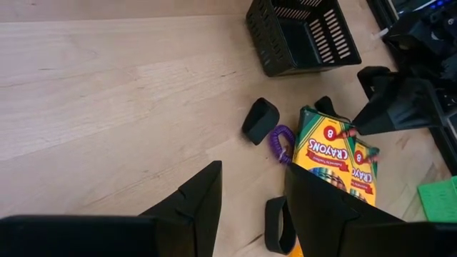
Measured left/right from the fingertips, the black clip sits 22 mm to the right.
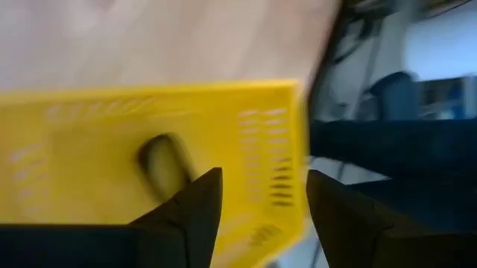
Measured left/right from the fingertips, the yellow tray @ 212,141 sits 31 mm to the left.
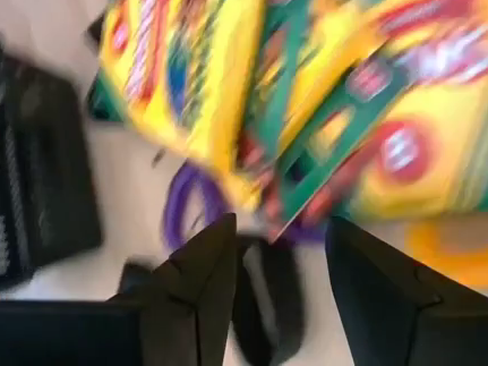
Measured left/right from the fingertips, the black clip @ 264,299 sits 3 mm to the left.
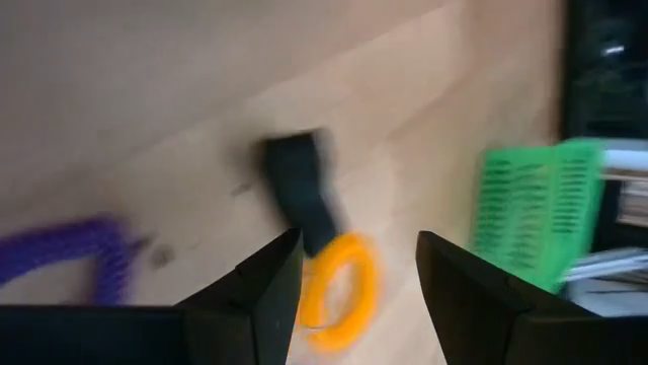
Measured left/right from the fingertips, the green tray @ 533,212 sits 142 mm to the right.
